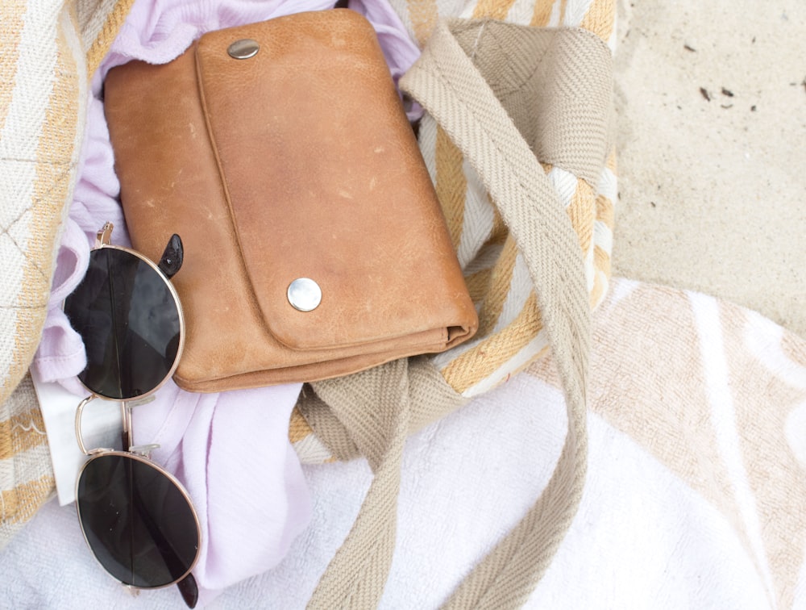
Q1. Measure the width of the brown leather wallet from the image. In centimeters, please. Answer in JSON.
A1. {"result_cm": 12.7}

Q2. Length of the dark tinted lens seen at (124,325), in centimeters? Answer in JSON.
A2. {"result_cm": 5.1}

Q3. Next, the distance between the brown leather wallet seen at (285,202) and the dark tinted lens seen at (124,325). In centimeters, please. Answer in JSON.
A3. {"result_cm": 6.8}

